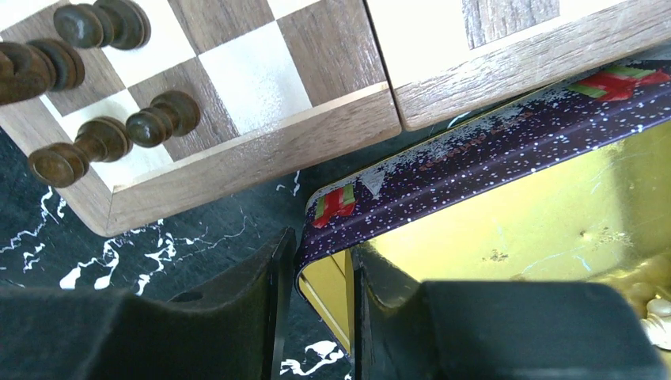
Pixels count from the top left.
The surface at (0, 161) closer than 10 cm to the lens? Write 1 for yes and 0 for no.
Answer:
0
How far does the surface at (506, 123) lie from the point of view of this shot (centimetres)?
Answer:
13.1 cm.
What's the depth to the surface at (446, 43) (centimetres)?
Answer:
11.3 cm.
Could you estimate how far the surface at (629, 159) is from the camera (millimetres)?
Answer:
157 mm.
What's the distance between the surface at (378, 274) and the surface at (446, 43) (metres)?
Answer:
0.079 m.
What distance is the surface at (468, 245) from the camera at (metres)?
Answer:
0.180 m.
